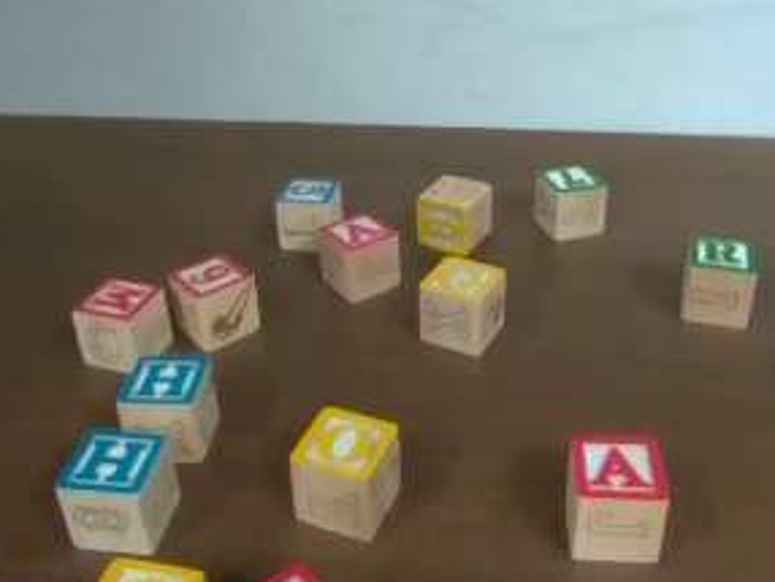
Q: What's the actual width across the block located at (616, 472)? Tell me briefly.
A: Probably around 32 millimeters.
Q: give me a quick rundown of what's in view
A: A bunch of wooden alphabet blocks is scattered about, with painted faces in red, blue, yellow and green and line drawings or letters on the bare wood sides. Two more blocks are cut off at the bottom edge of the frame. Nothing is stacked, and no gripper is visible.
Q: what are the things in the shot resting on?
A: They're on a dark brown, flat surface, probably a tabletop.
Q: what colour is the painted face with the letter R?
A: green and white
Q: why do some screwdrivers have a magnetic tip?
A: It holds steel screws on the tip so they don't drop while you line them up.
